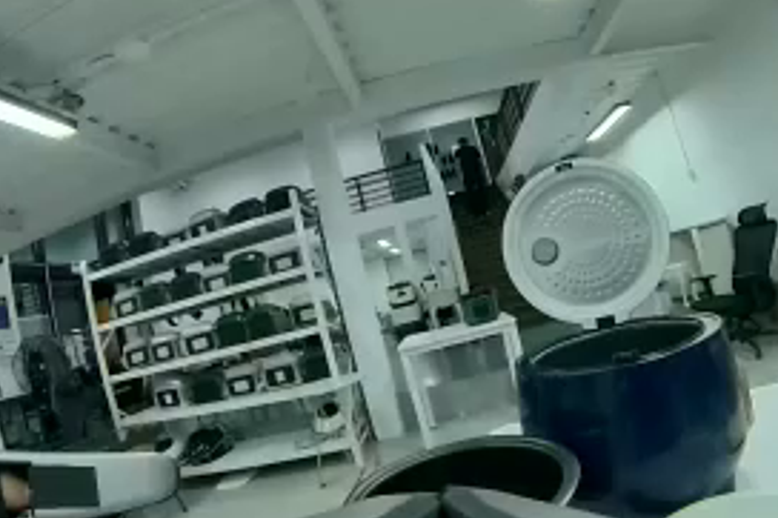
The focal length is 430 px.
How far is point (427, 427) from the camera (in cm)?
295.0
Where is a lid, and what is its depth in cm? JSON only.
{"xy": [587, 230], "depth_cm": 69.6}
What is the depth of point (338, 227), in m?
3.43
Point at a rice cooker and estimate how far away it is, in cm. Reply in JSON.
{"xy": [644, 399], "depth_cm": 41.2}
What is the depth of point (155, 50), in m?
2.19
